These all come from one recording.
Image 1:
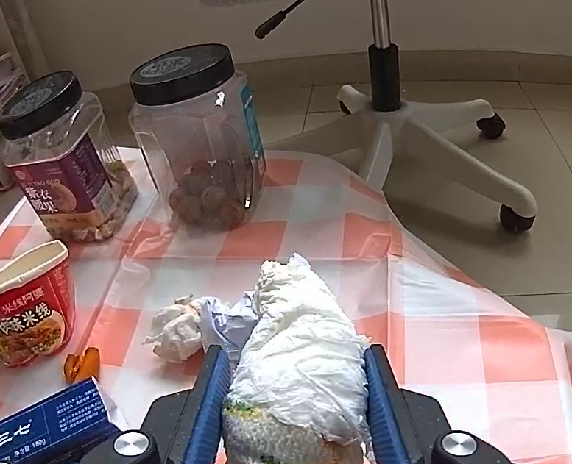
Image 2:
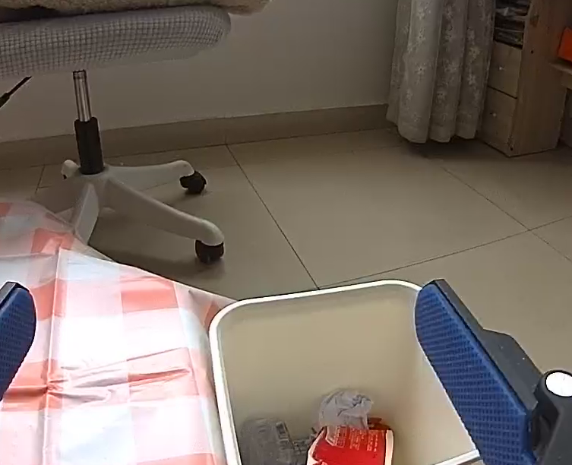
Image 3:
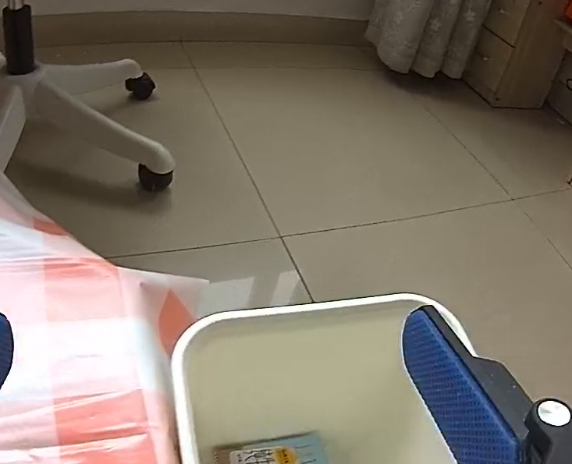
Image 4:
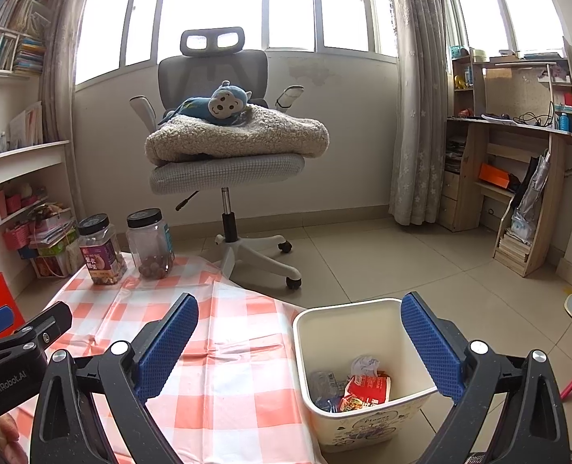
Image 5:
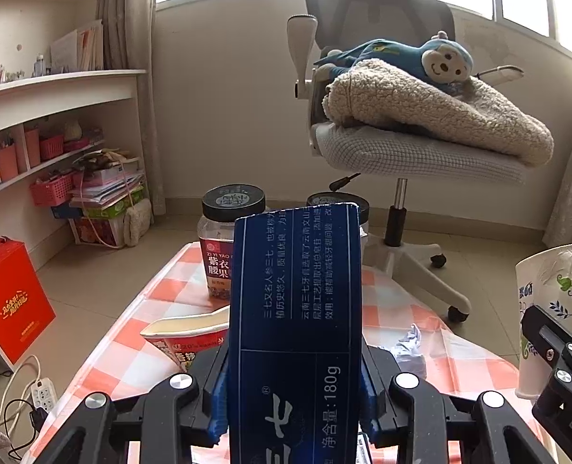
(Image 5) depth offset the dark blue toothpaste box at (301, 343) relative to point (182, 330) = -204 mm.
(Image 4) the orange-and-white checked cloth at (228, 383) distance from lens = 302 mm.
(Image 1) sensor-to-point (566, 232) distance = 700 mm.
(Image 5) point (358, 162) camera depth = 469 mm.
